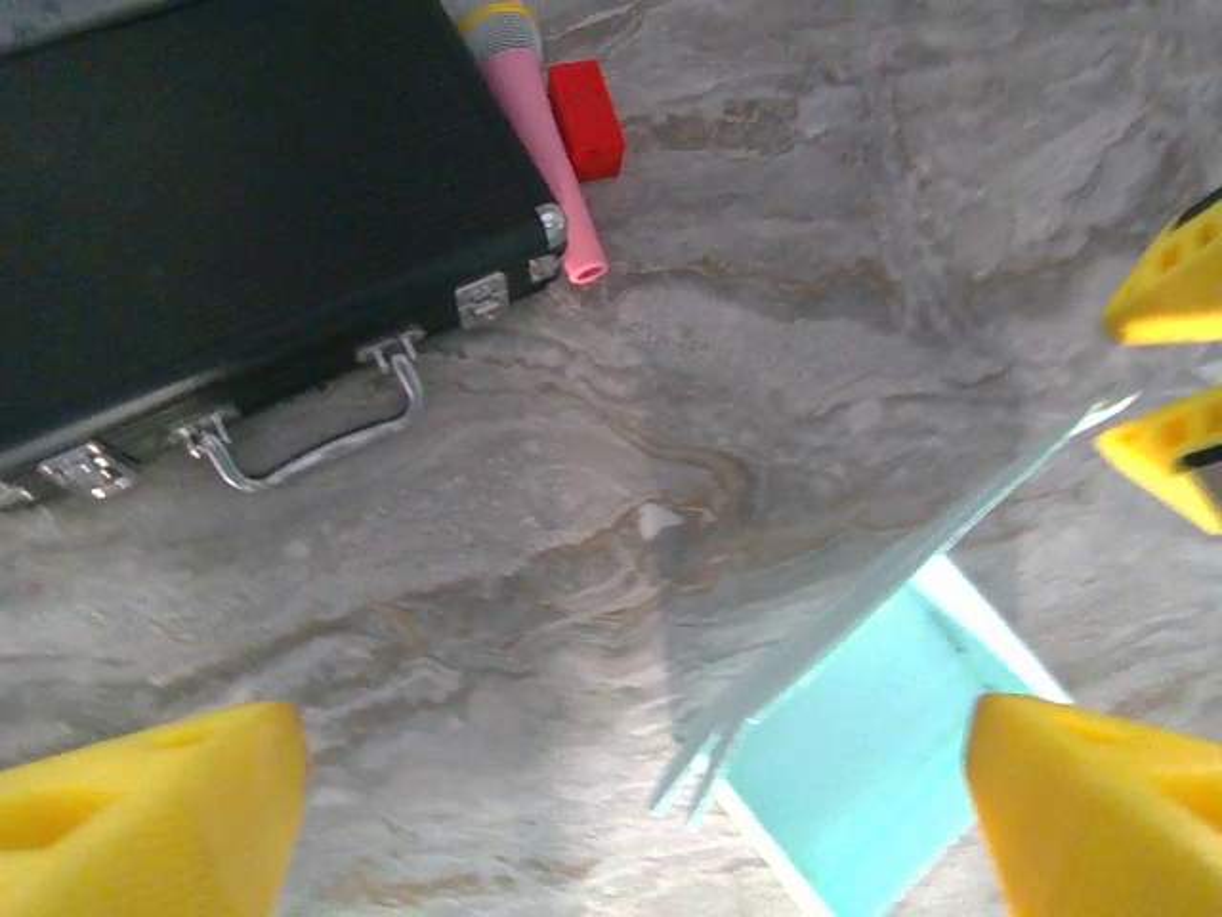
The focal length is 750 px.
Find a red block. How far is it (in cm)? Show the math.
Pixel: (583, 106)
Edges: (568, 63), (606, 177)
Span in the image = √((606 - 568)² + (177 - 63)²) = 120 px
True span ≈ 6.7 cm
Depth = focal length · true span / span in the image = 750 · 6.7 / 120 = 41.9 cm
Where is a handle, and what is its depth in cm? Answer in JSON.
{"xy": [205, 438], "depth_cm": 34.7}
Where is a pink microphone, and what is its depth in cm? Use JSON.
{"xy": [499, 29], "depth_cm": 41.2}
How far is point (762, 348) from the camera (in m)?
0.424
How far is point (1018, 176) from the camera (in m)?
0.476
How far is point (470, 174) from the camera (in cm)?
36.1
